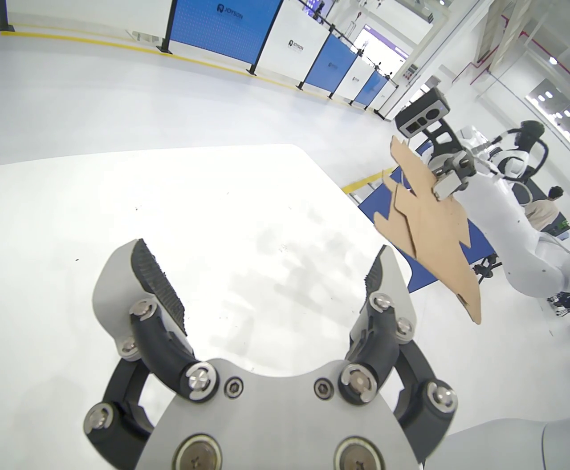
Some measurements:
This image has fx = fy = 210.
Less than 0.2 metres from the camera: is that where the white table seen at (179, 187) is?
no
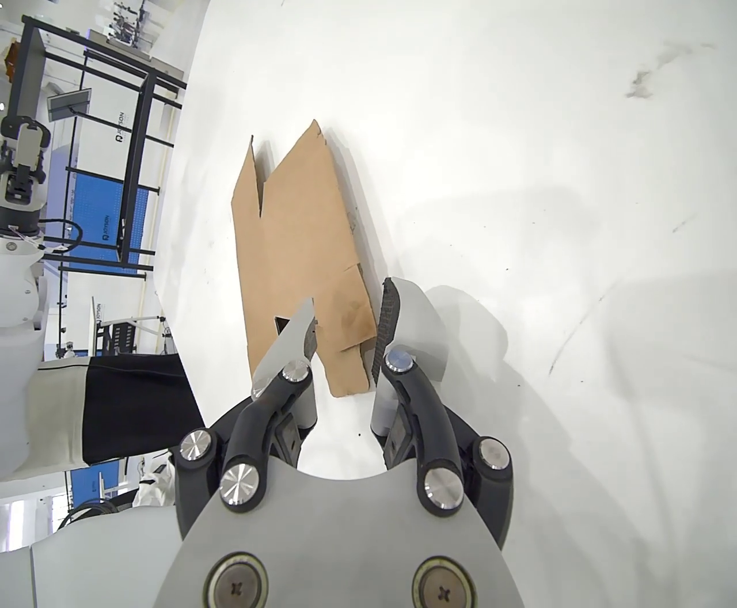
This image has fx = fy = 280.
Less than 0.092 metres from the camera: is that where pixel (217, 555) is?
yes
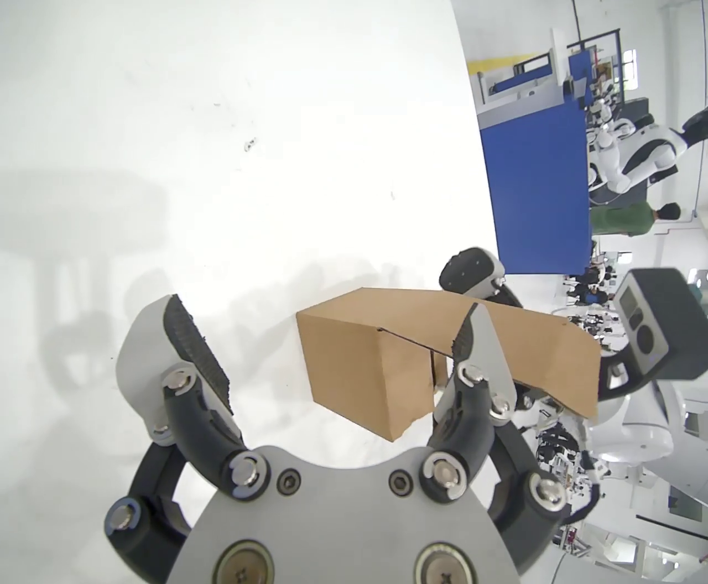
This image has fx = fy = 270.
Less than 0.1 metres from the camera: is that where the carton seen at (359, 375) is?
no
